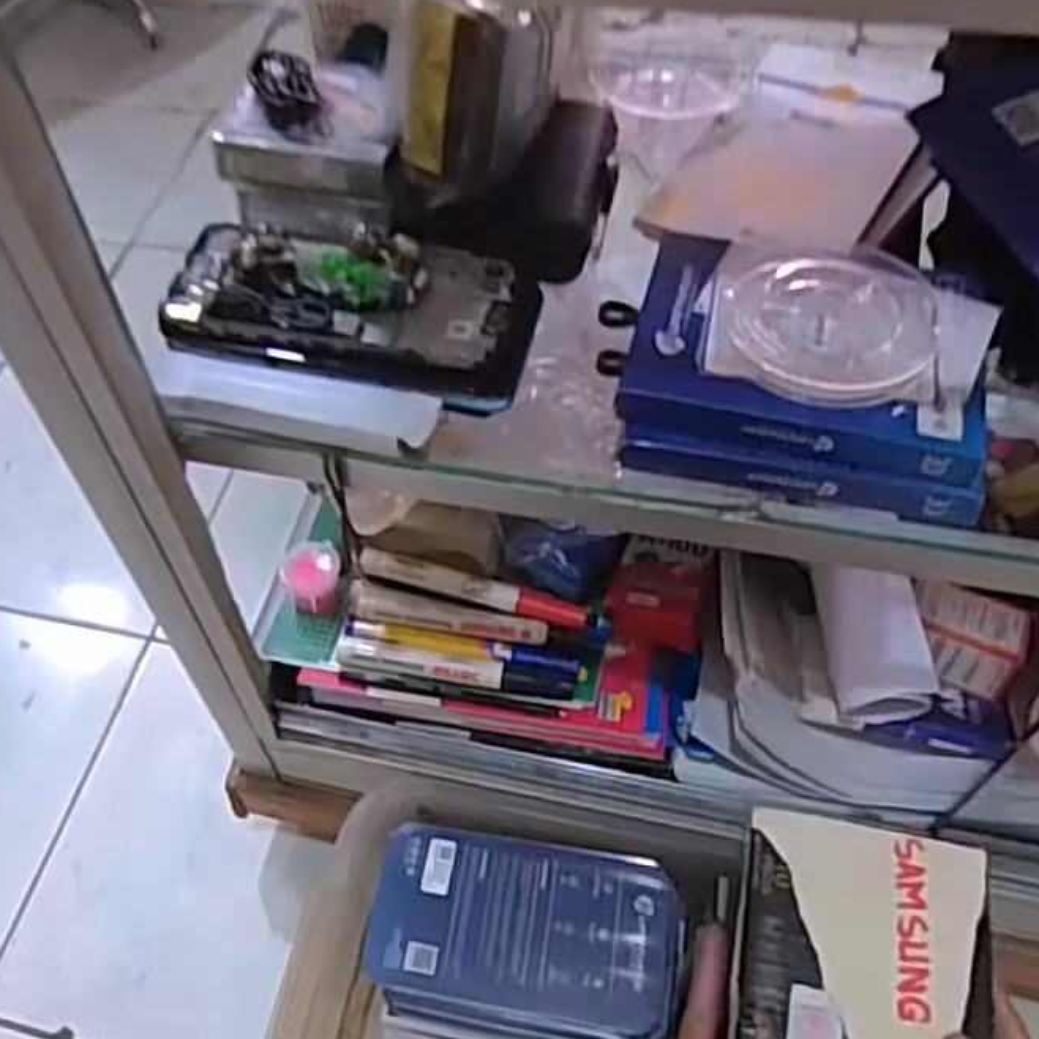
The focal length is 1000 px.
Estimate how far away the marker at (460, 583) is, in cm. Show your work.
Opposite edges: (357, 559), (592, 620)
Physical span parallel to the image plane ≈ 15.1 cm
Apparent span = √((592 - 357)² + (620 - 559)²) = 243 px
Distance from the camera = focal length · physical span / apparent span = 1000 · 15.1 / 243 = 62.1 cm
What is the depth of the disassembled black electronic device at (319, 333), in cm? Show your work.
Opposite edges: (174, 273), (529, 352)
Physical span parallel to the image plane ≈ 16.2 cm
Apparent span = √((529 - 174)² + (352 - 273)²) = 364 px
Distance from the camera = focal length · physical span / apparent span = 1000 · 16.2 / 364 = 44.5 cm
